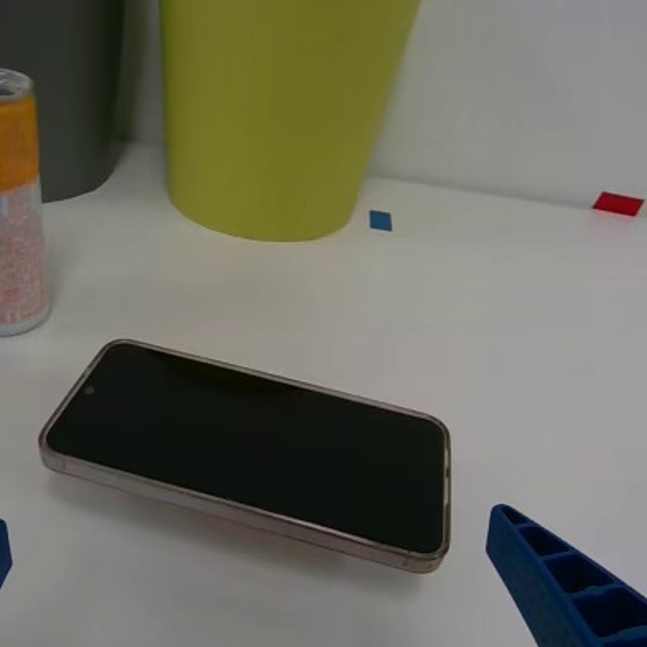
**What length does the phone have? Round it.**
16 centimetres end to end.

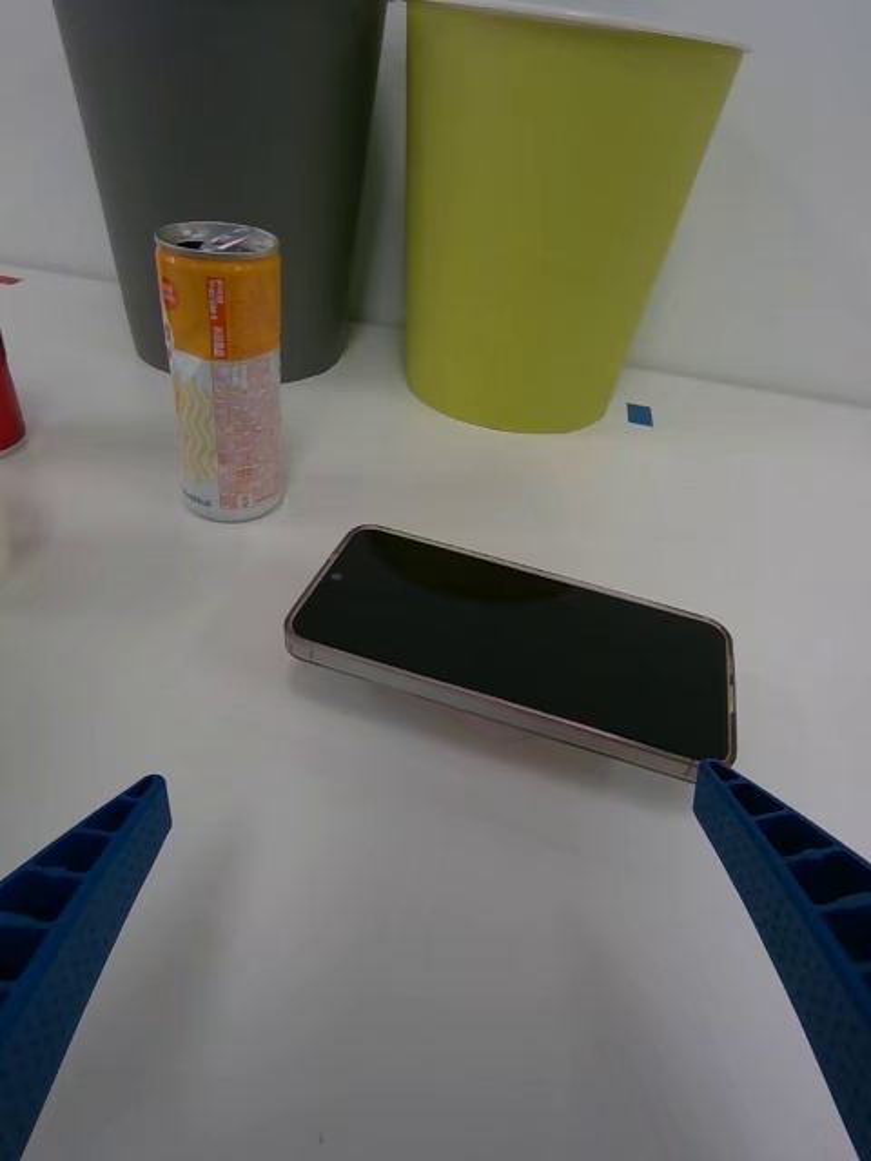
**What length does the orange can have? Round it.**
14 centimetres end to end.

